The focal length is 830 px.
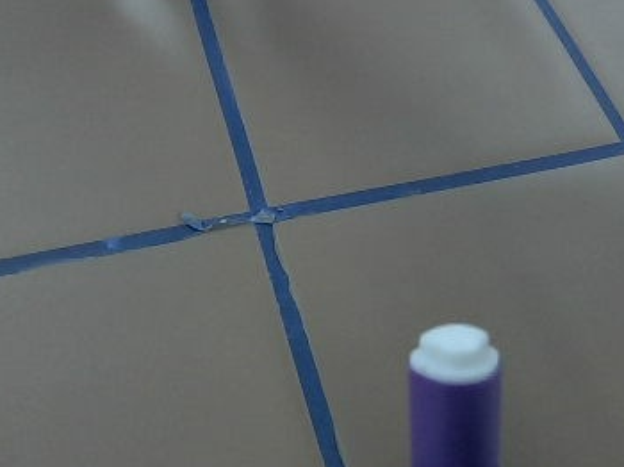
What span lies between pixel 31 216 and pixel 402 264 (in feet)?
0.642

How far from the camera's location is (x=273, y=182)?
18.53 inches

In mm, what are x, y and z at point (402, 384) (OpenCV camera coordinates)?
(45, 75, 410)

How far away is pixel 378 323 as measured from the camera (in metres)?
0.428

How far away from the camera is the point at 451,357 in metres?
0.131

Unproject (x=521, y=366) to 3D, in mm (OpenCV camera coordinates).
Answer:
(108, 69, 421)

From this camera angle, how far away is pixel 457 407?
0.131m

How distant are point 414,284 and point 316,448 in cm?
10.5

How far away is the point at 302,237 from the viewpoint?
0.452 metres

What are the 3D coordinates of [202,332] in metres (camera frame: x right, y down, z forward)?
(-0.054, 0.049, 0.417)

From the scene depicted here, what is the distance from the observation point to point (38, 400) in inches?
15.42

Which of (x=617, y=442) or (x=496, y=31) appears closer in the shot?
(x=617, y=442)

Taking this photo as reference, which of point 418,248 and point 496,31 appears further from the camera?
point 496,31

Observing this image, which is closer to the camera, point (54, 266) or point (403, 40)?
point (54, 266)

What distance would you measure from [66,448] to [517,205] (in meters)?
0.274

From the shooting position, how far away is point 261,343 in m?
0.416

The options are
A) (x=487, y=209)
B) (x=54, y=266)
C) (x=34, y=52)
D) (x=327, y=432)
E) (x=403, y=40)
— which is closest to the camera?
(x=327, y=432)

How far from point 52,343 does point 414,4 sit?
12.83 inches

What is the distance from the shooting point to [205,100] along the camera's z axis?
49.9cm

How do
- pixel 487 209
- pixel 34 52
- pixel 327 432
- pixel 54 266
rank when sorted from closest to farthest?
1. pixel 327 432
2. pixel 54 266
3. pixel 487 209
4. pixel 34 52

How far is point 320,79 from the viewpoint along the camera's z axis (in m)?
0.518

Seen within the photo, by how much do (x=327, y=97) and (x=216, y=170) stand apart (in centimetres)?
8.8

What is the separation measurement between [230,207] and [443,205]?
12.1 centimetres
